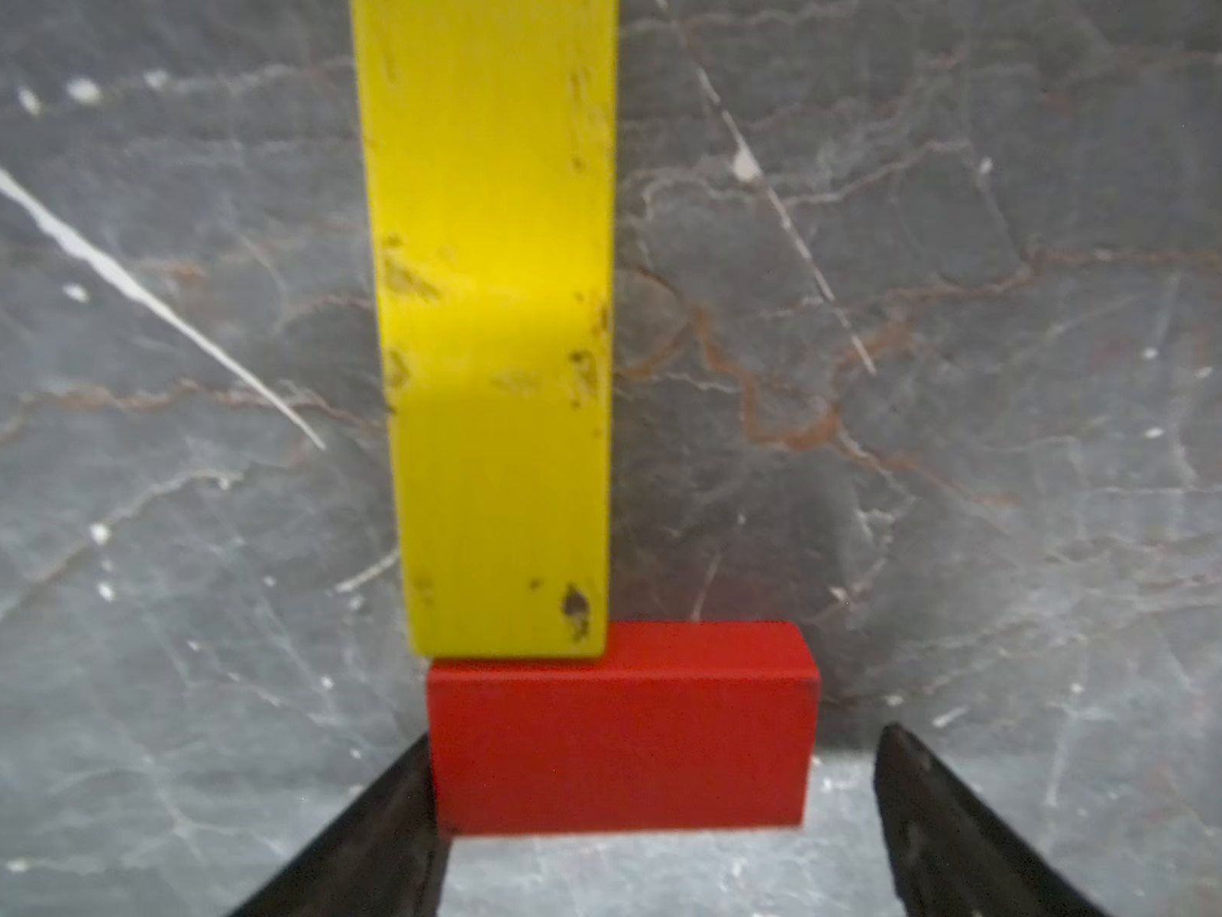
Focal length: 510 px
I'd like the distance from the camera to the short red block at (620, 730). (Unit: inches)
About 3.0 inches.
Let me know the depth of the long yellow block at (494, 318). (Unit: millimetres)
It's roughly 61 millimetres from the lens.
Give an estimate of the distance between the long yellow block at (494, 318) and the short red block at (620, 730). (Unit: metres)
I'd say 0.057 metres.
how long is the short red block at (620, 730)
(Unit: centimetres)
5.7 centimetres.
